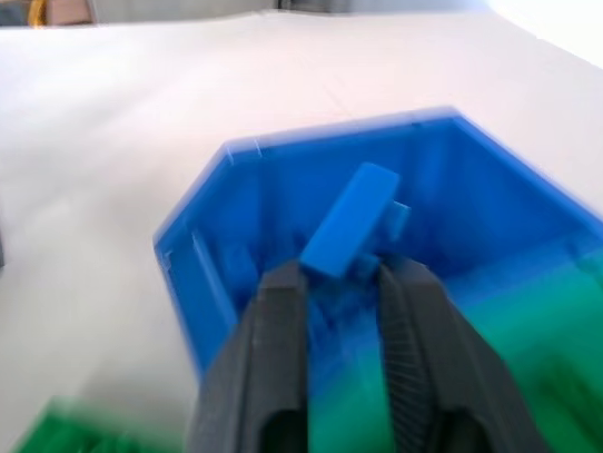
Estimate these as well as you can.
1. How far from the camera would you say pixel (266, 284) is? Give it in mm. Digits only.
81
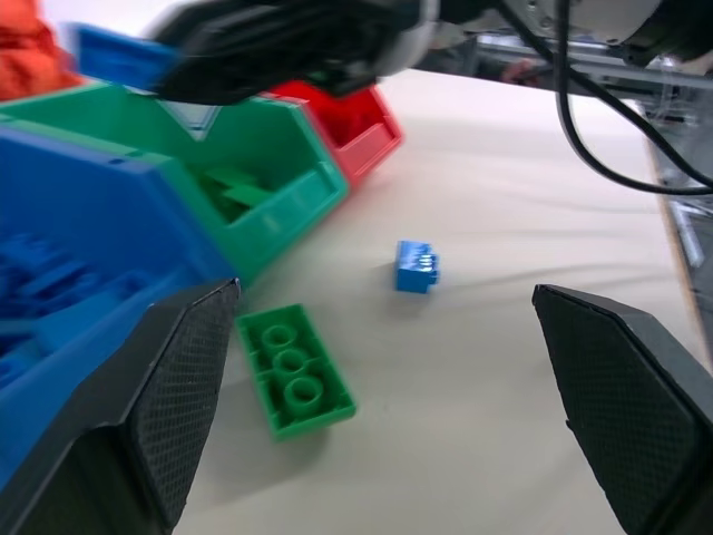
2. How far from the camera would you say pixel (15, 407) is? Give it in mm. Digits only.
122
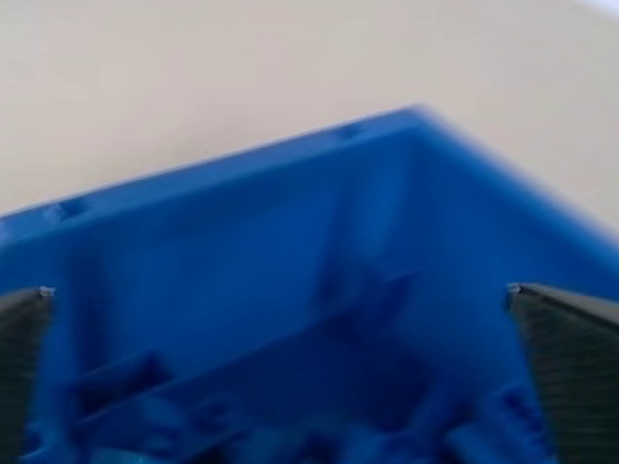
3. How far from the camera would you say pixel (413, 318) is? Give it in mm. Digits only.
259
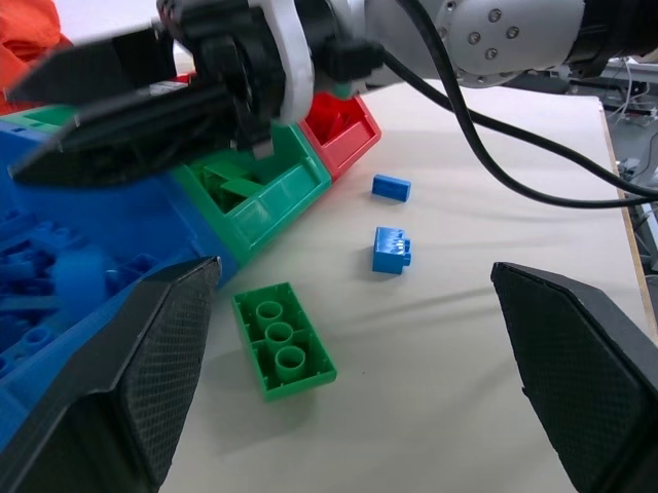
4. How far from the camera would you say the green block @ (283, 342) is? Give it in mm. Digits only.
172
